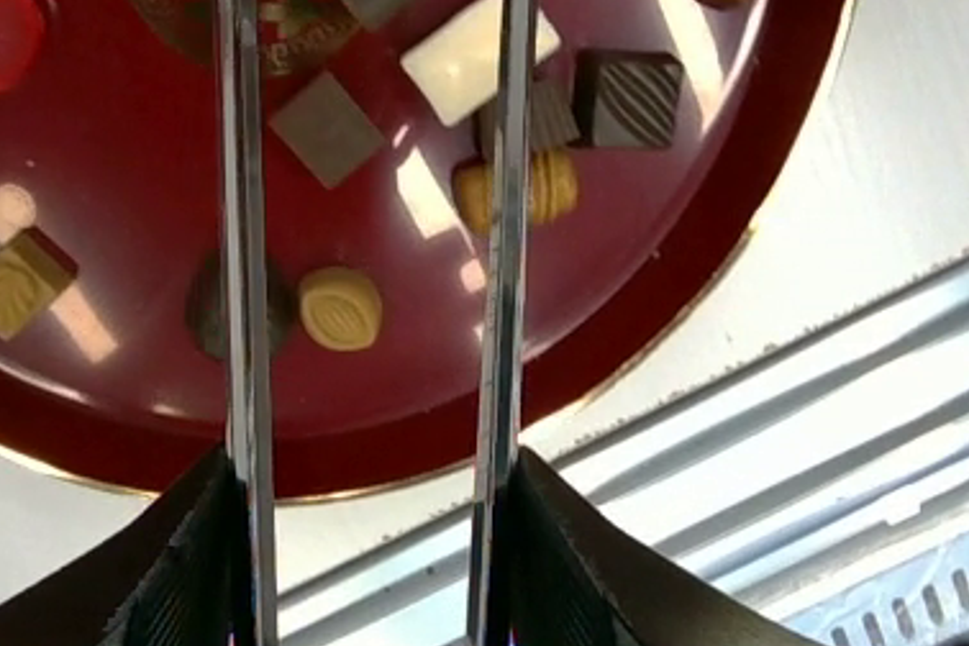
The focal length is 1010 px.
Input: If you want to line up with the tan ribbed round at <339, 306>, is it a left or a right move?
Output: Going by the photo, left.
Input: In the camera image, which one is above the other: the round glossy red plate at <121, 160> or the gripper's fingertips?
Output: The round glossy red plate at <121, 160> appears above the gripper's fingertips in the camera image.
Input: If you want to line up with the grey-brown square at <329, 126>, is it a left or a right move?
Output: Going by the photo, left.
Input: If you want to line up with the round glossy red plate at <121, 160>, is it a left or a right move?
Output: Going by the photo, left.
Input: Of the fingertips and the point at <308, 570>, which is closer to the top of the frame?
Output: The fingertips are closer to the top edge than the point at <308, 570>.
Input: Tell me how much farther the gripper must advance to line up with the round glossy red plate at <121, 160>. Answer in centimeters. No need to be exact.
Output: 13cm from the fingertips.
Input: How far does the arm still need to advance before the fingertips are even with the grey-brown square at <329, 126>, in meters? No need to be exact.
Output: Close to 0.13m.
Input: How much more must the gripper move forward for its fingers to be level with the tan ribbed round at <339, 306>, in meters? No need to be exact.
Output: Roughly 0.11m ahead of the tips.
